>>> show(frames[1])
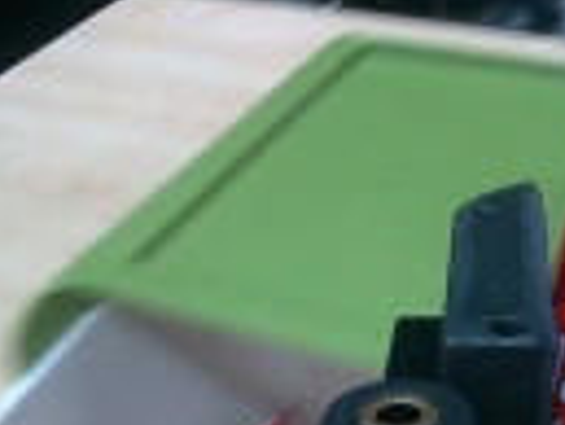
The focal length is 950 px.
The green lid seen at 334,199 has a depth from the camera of 238 millimeters.
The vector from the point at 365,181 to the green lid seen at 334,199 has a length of 9 millimeters.
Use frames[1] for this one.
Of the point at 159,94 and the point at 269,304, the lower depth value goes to the point at 269,304.
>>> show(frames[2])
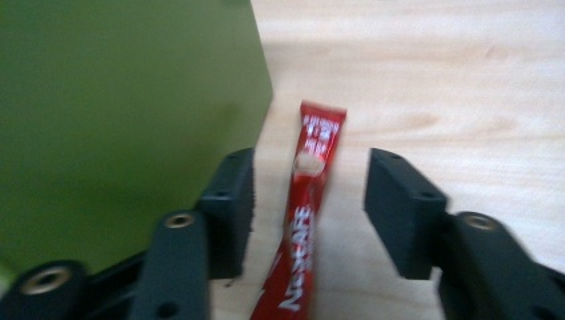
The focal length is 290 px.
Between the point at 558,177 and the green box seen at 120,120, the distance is 172 millimeters.
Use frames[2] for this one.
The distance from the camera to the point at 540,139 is 139 millimeters.
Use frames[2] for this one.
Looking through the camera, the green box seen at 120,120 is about 74 millimeters away.
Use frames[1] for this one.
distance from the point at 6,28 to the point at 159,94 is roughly 638 millimeters
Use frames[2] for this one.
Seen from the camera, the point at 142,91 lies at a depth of 81 millimeters.
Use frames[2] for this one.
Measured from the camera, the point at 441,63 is 181 millimeters away.
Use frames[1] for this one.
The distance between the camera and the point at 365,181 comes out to 241 millimeters.
